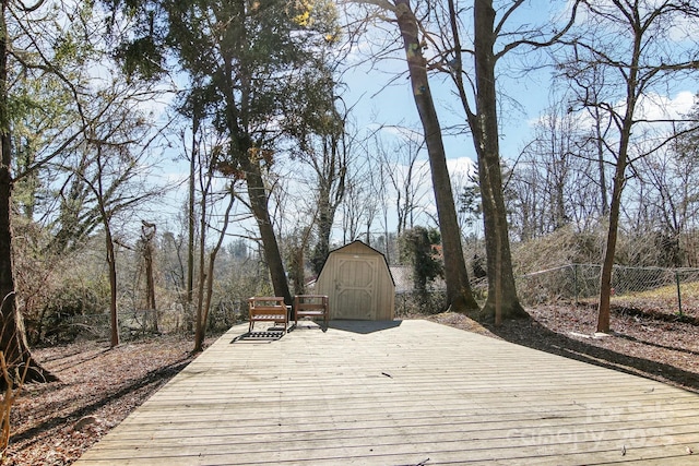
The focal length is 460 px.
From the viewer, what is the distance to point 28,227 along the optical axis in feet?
38.3

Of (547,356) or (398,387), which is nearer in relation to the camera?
(398,387)

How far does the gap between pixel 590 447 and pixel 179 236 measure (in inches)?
967

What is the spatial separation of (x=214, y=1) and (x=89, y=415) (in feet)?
20.8

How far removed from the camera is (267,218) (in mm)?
13422

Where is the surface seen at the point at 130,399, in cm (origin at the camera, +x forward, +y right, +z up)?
(588, -281, -215)

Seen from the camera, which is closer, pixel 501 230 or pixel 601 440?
pixel 601 440

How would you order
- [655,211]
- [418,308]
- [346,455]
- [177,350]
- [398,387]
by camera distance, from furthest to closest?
1. [655,211]
2. [418,308]
3. [177,350]
4. [398,387]
5. [346,455]

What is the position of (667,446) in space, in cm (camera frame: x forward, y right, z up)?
(289, 201, -135)

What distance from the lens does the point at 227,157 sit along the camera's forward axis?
11070 mm

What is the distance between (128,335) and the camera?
13.5 metres

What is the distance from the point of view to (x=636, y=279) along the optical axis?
12734mm

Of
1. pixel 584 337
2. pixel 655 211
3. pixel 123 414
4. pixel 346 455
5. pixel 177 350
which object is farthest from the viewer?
pixel 655 211

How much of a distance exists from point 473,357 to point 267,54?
8604mm

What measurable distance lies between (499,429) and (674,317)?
7754 millimetres

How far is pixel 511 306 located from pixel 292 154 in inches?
278

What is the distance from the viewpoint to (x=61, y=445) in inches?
152

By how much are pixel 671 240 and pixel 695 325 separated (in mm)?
7988

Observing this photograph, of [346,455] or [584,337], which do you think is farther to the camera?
[584,337]

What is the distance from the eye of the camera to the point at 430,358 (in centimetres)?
595

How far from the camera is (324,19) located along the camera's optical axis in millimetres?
11648

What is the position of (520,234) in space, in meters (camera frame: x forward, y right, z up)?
(25.25, 9.44, -0.06)

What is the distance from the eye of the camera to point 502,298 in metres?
10.3
